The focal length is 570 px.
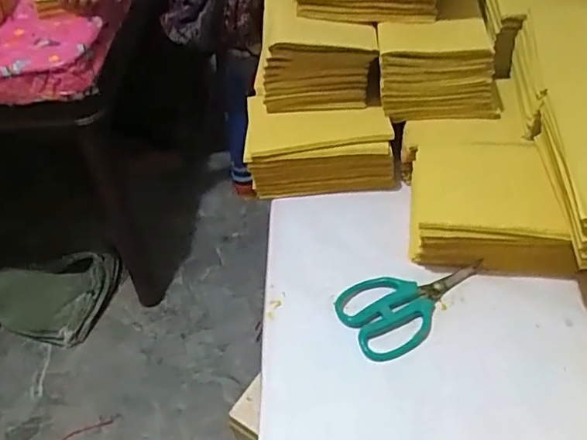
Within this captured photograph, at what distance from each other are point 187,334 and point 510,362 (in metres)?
1.278

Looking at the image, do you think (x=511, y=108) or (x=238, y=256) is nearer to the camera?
(x=511, y=108)

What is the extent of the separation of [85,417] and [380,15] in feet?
4.166

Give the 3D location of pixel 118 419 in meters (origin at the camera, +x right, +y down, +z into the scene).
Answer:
(-0.447, 0.508, 1.462)

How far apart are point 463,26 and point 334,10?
14.9cm

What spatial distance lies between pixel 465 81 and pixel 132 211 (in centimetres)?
153.7

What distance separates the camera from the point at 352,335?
0.536 m

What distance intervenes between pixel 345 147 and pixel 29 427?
1276mm

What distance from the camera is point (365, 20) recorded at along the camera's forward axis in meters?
0.668

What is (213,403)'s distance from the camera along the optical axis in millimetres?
1475

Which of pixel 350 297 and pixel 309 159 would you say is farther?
pixel 309 159

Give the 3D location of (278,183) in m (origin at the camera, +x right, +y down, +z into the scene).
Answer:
(-0.018, -0.042, 0.672)

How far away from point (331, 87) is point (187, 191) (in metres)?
1.426

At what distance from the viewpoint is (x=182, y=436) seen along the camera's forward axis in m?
1.416

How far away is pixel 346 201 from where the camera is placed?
0.678m

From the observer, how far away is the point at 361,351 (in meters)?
0.527

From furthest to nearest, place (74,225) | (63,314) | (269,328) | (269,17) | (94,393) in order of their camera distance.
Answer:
(74,225) → (63,314) → (94,393) → (269,17) → (269,328)

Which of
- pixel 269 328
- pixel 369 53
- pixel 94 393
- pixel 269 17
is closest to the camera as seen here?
pixel 269 328

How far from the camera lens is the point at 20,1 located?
1309mm

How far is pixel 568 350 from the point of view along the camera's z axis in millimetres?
511

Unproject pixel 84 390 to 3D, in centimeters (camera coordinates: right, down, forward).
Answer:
(-55.9, 45.5, 153.7)

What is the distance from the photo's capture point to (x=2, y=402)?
154.7 centimetres
